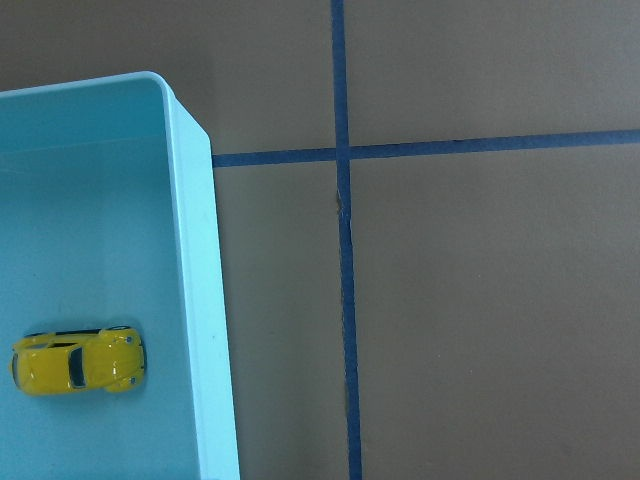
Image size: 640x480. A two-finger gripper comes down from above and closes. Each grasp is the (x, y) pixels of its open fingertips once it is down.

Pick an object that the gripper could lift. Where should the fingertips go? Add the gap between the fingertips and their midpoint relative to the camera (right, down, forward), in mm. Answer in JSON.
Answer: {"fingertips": [[77, 319], [79, 396]], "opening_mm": 62, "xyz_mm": [-194, 95, 368]}

